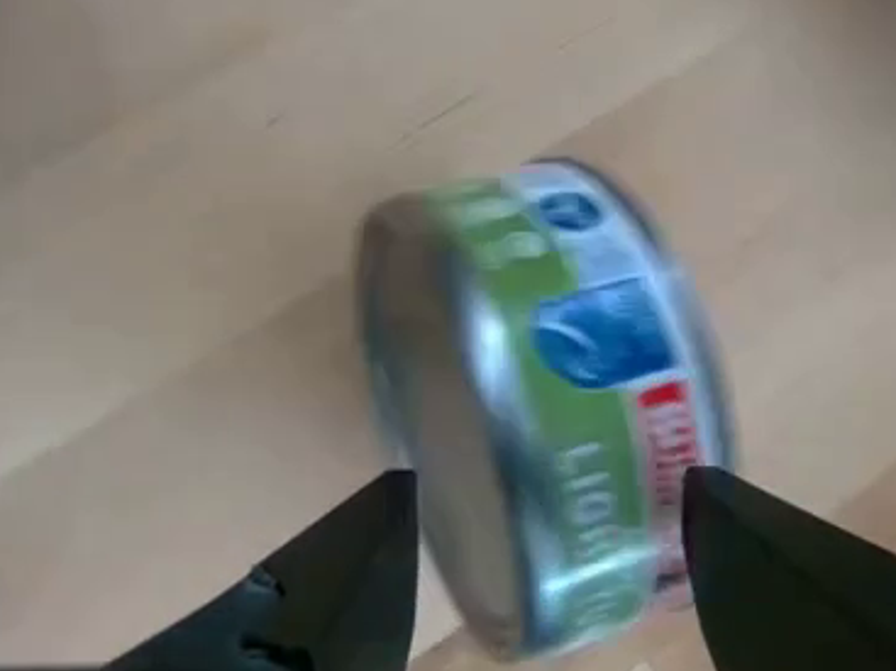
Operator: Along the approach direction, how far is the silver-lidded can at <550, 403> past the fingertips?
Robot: 0.8 centimeters.
